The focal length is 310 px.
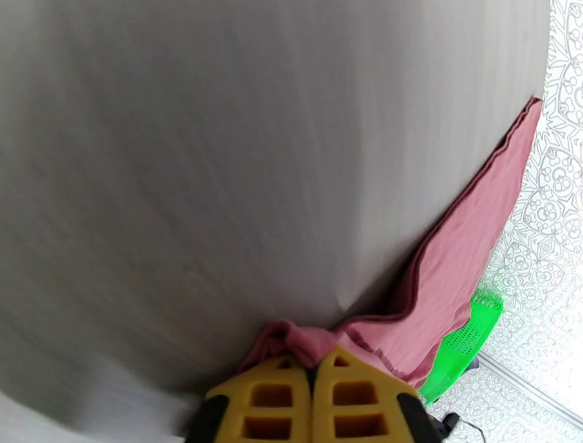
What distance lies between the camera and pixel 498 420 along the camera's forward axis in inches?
26.93

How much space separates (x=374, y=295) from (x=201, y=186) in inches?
3.93

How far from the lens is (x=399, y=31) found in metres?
0.060

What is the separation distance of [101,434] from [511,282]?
753mm

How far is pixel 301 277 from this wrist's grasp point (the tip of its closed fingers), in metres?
0.034

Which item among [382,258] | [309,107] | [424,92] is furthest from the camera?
[382,258]

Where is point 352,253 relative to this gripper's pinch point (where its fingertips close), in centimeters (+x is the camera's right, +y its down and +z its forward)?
(1.3, -3.7, 0.2)

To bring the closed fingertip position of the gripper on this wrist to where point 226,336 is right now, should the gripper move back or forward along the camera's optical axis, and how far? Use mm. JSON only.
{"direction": "back", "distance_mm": 20}

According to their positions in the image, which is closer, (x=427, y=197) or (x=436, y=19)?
(x=436, y=19)

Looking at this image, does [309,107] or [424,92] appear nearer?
[309,107]

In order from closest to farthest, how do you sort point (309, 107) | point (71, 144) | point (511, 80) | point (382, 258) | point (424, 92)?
point (71, 144) → point (309, 107) → point (424, 92) → point (382, 258) → point (511, 80)

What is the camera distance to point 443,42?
7.4 centimetres

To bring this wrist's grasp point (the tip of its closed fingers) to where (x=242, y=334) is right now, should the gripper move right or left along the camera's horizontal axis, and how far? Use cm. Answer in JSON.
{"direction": "left", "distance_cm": 1.8}

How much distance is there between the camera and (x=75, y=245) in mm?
36

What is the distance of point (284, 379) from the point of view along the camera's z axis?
0.224 feet

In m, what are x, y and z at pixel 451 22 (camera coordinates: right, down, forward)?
(0.048, -0.061, 0.072)

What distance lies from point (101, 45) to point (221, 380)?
88mm

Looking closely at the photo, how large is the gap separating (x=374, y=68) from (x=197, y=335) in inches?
2.84

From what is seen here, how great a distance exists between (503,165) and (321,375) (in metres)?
0.206

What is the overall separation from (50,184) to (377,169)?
74 millimetres

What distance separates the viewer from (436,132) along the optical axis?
9.6 centimetres

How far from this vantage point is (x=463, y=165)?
0.133m

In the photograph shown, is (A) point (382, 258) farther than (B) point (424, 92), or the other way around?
(A) point (382, 258)

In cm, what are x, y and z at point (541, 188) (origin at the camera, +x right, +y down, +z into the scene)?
(41.2, -4.7, 39.4)

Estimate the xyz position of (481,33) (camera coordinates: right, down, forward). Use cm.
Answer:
(7.3, -7.4, 9.0)

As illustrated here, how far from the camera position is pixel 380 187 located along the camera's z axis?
8.5cm

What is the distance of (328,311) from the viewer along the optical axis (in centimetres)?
10.2
